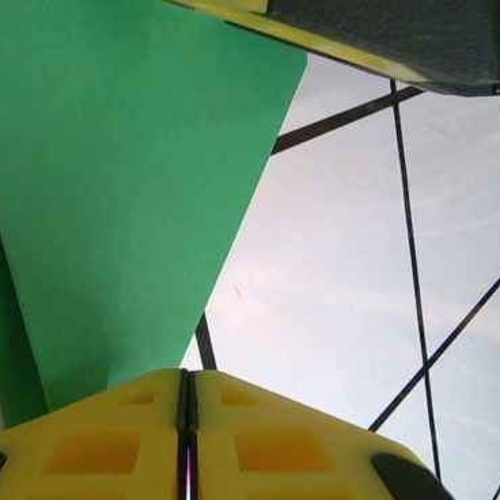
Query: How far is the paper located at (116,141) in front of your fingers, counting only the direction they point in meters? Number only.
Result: 0.027
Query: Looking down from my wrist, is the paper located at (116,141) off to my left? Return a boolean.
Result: True
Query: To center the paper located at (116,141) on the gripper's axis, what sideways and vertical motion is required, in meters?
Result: left 0.014; up 0.037
